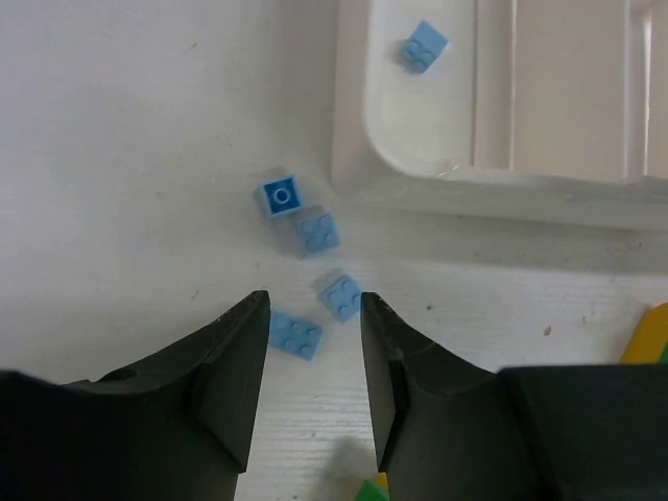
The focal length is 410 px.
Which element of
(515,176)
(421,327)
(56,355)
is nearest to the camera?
(515,176)

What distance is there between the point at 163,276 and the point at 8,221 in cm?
6.1

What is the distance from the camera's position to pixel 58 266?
16.3 centimetres

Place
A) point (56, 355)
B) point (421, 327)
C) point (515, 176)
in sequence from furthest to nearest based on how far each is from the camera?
point (421, 327) > point (56, 355) > point (515, 176)

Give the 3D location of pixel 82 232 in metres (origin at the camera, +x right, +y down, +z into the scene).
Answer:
(-0.104, -0.010, 0.165)

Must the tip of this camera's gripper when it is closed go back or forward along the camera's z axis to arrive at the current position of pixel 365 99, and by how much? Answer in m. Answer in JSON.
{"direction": "back", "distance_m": 0.050}

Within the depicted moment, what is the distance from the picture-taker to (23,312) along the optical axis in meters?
0.160

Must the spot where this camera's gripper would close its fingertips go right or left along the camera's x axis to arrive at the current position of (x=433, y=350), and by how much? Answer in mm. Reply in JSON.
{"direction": "right", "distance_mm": 27}

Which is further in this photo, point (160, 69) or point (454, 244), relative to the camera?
point (454, 244)

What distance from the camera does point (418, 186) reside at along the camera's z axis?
0.121m

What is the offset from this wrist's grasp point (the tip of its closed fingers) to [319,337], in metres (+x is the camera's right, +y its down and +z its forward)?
(-0.002, 0.021, 0.038)

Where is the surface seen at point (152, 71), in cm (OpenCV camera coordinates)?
(-7.9, -7.9, 17.3)

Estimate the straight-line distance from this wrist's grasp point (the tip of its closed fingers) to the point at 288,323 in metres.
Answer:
0.040

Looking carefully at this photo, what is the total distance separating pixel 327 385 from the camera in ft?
0.618

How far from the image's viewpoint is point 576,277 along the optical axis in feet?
0.732

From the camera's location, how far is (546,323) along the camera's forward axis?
0.218m

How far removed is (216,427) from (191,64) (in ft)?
0.516

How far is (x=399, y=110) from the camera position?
0.197 meters

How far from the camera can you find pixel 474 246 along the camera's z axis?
0.208m

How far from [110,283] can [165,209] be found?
3.8cm

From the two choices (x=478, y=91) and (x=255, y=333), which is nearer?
(x=255, y=333)

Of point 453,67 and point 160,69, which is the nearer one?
point 160,69

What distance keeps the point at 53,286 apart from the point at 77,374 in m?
0.037

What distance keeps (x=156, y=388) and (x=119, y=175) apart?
13.6cm

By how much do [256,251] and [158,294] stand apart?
45 millimetres

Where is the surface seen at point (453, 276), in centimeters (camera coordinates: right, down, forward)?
(5.9, 1.0, 20.5)

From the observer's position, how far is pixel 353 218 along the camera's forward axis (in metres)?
0.193
